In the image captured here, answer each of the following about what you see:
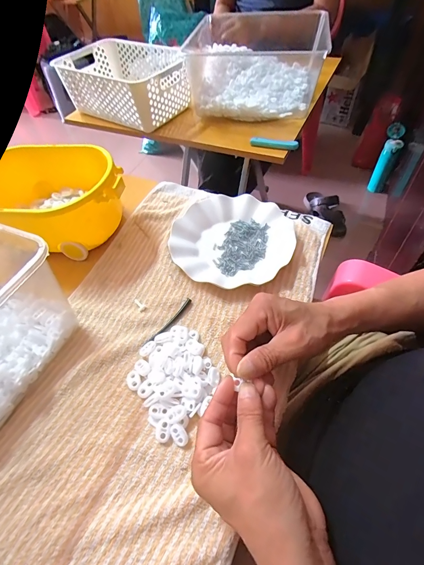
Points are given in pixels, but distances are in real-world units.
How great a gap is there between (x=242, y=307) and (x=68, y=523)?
0.281 metres

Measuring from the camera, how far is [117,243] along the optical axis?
48.8cm

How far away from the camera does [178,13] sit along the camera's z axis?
1.238 meters

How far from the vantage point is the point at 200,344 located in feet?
1.169

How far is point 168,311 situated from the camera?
397mm

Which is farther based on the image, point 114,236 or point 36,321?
point 114,236

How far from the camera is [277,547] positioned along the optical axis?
0.610 ft

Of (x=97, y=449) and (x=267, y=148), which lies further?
(x=267, y=148)

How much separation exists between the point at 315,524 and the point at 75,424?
0.249m

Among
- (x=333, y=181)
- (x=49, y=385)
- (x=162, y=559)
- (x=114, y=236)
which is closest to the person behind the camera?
(x=162, y=559)

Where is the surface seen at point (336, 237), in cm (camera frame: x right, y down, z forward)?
(47.6, -17.4, 112.8)

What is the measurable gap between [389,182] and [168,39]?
3.600 feet

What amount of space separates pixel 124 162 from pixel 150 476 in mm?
1628

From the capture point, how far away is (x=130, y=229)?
0.502m

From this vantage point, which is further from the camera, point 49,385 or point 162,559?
point 49,385

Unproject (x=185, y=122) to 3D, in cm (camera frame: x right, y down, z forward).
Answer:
(-7.0, -41.8, 76.9)

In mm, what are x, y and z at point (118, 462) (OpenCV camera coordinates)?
(-94, 180, 295)

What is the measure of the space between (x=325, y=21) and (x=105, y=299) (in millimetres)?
812

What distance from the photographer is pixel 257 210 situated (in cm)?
48.2

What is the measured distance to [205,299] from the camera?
40.4 cm

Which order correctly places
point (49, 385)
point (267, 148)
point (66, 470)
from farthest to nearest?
point (267, 148) → point (49, 385) → point (66, 470)

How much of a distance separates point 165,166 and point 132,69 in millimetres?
817

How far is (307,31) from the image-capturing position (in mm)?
837
